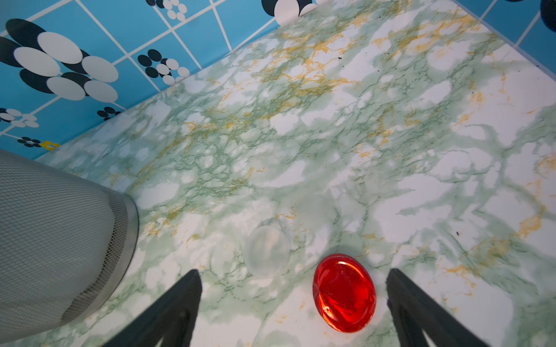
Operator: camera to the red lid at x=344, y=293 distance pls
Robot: I'd estimate 19.2cm.
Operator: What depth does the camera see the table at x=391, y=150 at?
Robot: Roughly 25.0cm from the viewpoint.
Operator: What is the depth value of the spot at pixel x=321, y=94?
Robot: About 31.5cm.
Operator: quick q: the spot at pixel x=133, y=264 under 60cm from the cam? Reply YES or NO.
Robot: YES
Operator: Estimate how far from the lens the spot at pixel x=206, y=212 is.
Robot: Estimated at 28.7cm.
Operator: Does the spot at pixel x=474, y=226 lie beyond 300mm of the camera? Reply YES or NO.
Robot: NO
